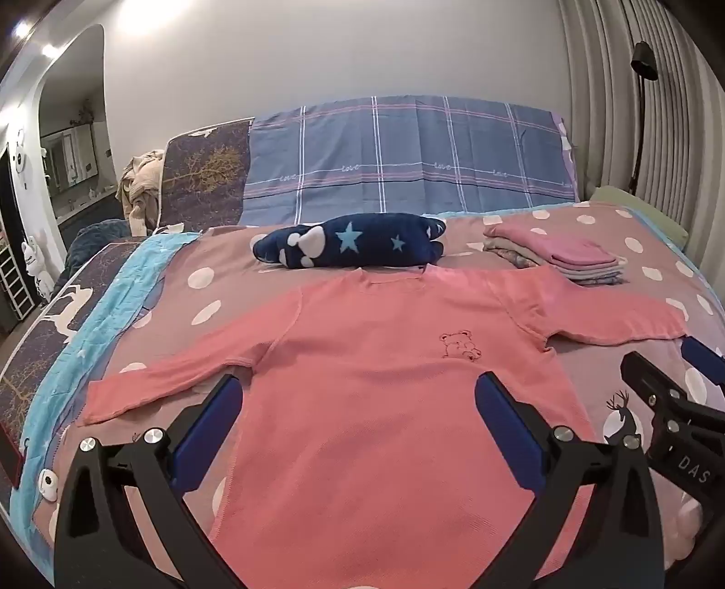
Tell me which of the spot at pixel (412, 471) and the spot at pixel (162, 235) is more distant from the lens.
spot at pixel (162, 235)

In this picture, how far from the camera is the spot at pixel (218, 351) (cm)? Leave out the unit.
36.1

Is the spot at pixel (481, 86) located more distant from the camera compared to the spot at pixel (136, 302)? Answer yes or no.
yes

